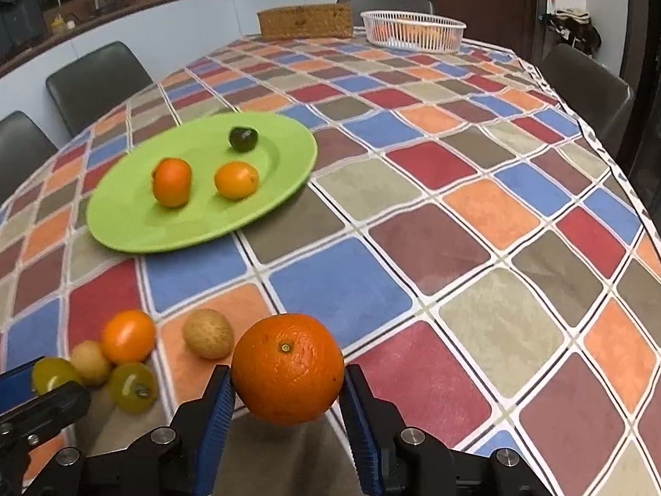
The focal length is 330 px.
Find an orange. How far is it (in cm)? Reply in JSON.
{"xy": [286, 363], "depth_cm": 10.2}
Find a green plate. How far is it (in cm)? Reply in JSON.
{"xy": [125, 215], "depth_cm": 26.6}
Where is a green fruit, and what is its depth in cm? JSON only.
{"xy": [131, 383], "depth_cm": 15.1}
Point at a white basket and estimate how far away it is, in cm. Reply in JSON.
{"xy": [388, 28], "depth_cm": 57.6}
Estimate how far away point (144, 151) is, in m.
0.326
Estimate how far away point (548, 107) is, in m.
0.356
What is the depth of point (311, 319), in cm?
11.6
